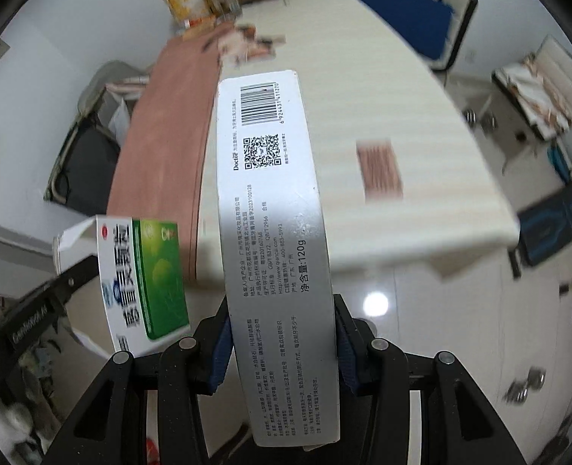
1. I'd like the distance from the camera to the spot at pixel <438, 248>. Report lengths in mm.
245 mm
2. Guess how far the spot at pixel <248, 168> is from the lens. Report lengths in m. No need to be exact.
0.10 m
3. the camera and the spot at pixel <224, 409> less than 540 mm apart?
no
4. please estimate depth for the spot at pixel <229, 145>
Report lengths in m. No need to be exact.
0.10 m
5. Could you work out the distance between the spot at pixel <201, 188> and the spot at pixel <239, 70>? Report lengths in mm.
306 mm
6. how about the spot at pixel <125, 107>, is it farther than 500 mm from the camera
yes
